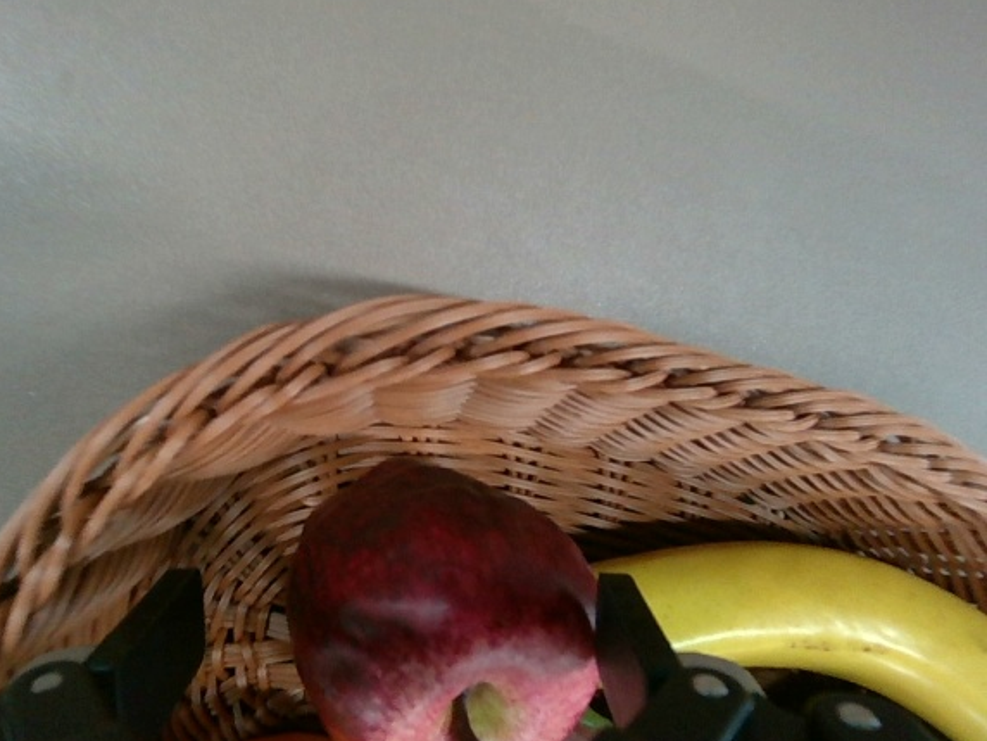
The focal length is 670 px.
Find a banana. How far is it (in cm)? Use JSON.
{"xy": [846, 617], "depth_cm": 20.4}
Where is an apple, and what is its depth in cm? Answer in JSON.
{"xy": [440, 608], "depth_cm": 13.6}
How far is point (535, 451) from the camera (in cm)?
21.1
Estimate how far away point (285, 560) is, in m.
0.201
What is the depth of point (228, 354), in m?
0.143
